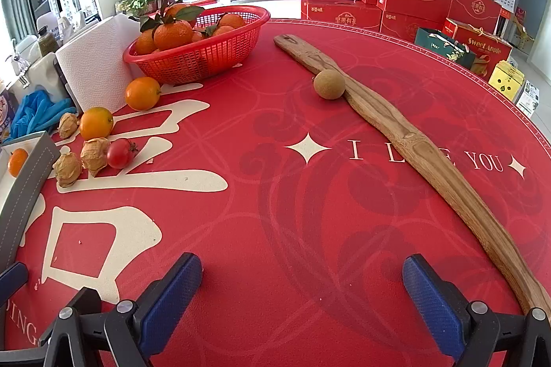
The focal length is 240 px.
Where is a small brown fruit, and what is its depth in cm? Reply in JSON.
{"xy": [329, 84], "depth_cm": 17.6}
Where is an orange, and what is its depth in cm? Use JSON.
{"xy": [142, 91], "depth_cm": 17.1}
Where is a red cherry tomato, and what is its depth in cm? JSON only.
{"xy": [120, 153], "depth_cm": 13.8}
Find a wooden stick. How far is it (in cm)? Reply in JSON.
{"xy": [414, 146], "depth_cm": 15.0}
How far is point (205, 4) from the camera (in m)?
1.125
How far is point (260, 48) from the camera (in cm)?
26.3
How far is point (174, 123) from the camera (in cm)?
17.7
